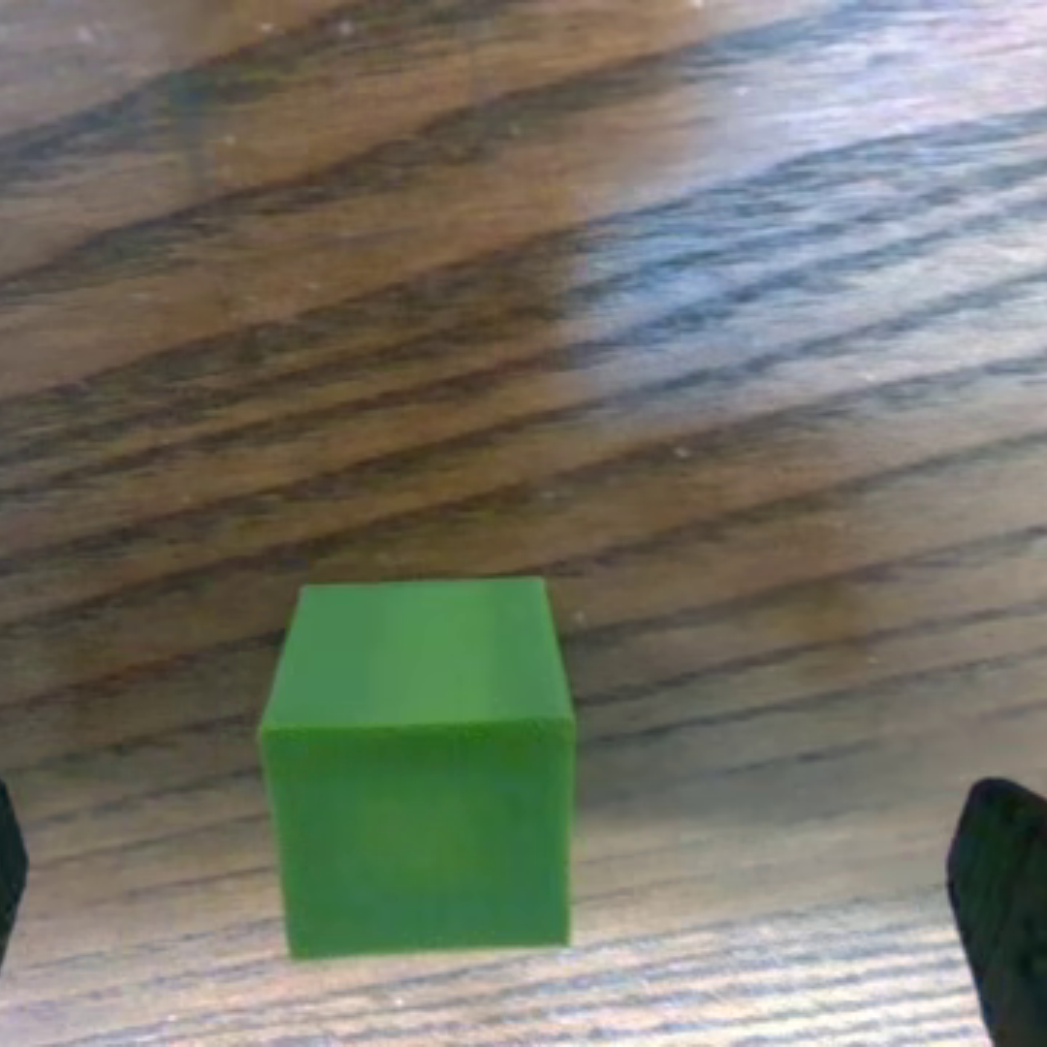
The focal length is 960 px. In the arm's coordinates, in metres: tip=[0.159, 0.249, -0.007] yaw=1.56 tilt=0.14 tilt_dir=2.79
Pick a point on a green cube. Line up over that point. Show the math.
Green cube: pixel (420, 763)
Where the gripper would land: (493, 825)
Gap right in the picture ≈ -0.007 m
Gap up in the picture ≈ 0.017 m
Picture right, in the arm's axes = (cos(yaw), sin(yaw)) = (cos(1.56), sin(1.56)) = (0.011, 1.000)
Picture up, in the arm's axes = (-sin(yaw), cos(yaw)) = (-1.000, 0.011)
Move = gap right * picture right + gap up * picture up = -0.007 * (0.011, 1.000) + 0.017 * (-1.000, 0.011) = (-0.017, -0.007) m
Goal = tip + move = (0.159, 0.249) + (-0.017, -0.007) = (0.142, 0.242) m
Distance to move = sqrt((-0.017)^2 + (-0.007)^2) = 0.018 m
Lined up before the move (within 0.02 m)? 0.018 < 0.02, so yes
